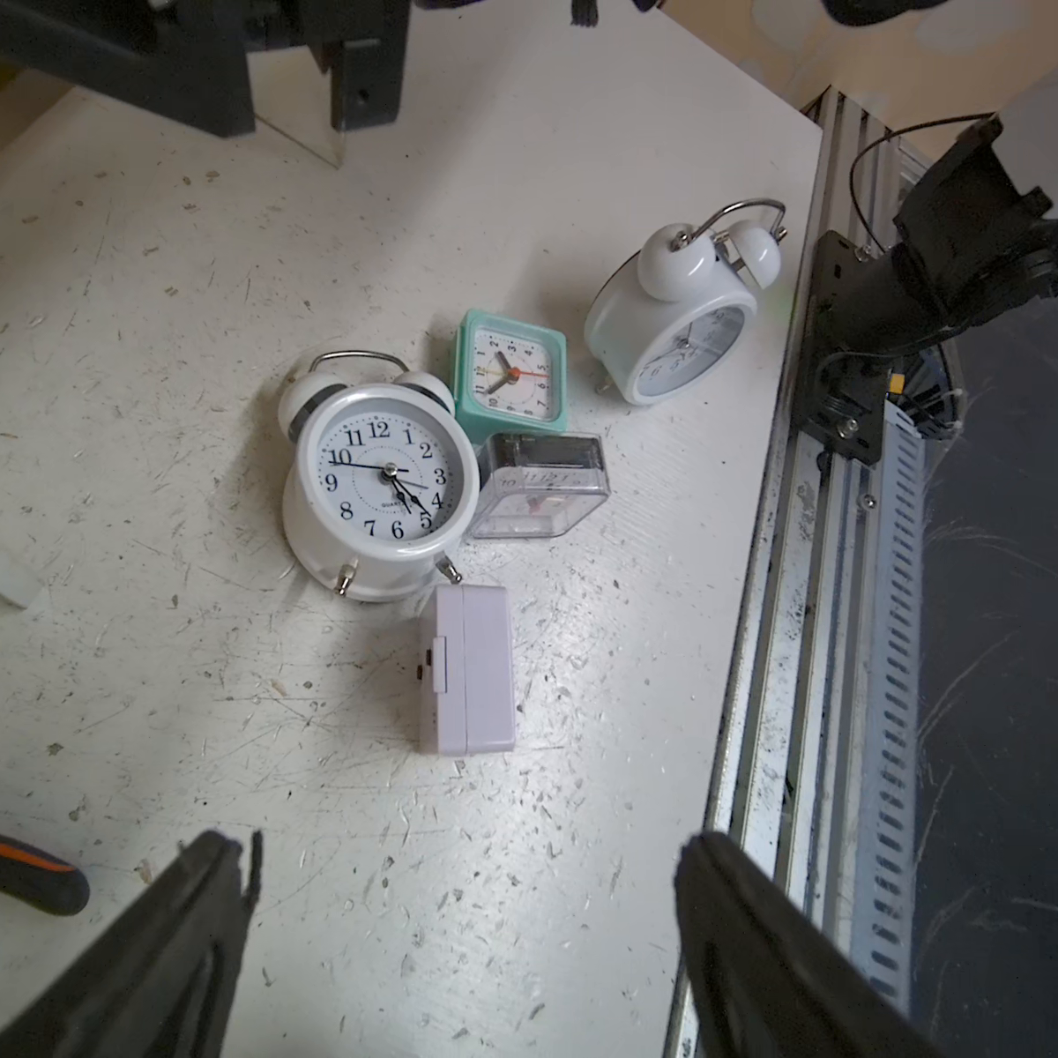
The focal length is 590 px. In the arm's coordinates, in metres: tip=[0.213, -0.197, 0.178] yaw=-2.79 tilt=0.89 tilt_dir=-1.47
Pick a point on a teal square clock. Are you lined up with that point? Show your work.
Teal square clock: at (510, 358)
Spot straight below the gripper: (345, 815)
Gap right in the image ≈ 0.072 m
Gap up in the image ≈ 0.211 m
Image right, in the arm's axes = (cos(yaw), sin(yaw)) = (cos(-2.79), sin(-2.79)) = (-0.939, -0.344)
Image up, in the arm's axes = (-sin(yaw), cos(yaw)) = (0.344, -0.939)
Move = gap right × image right + gap up × image up = 0.072 × (-0.939, -0.344) + 0.211 × (0.344, -0.939) = (0.005, -0.223) m
Goal = tip + move = (0.213, -0.197) + (0.005, -0.223) = (0.218, -0.420) m
Length of the move = √(0.005² + (-0.223)²) = 0.223 m
Lined up (within 0.02 m)? 0.223 ≥ 0.02, so no
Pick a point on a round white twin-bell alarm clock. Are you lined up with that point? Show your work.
Round white twin-bell alarm clock: at (675, 306)
Spot straight below the gripper: (345, 815)
Gap right in the image ≈ 0.139 m
Gap up in the image ≈ 0.215 m
Image right, in the arm's axes = (cos(yaw), sin(yaw)) = (cos(-2.79), sin(-2.79)) = (-0.939, -0.344)
Image up, in the arm's axes = (-sin(yaw), cos(yaw)) = (0.344, -0.939)
Move = gap right × image right + gap up × image up = 0.139 × (-0.939, -0.344) + 0.215 × (0.344, -0.939) = (-0.057, -0.250) m
Goal = tip + move = (0.213, -0.197) + (-0.057, -0.250) = (0.156, -0.447) m
Length of the move = √((-0.057)² + (-0.250)²) = 0.256 m
Lined up (within 0.02 m)? 0.256 ≥ 0.02, so no
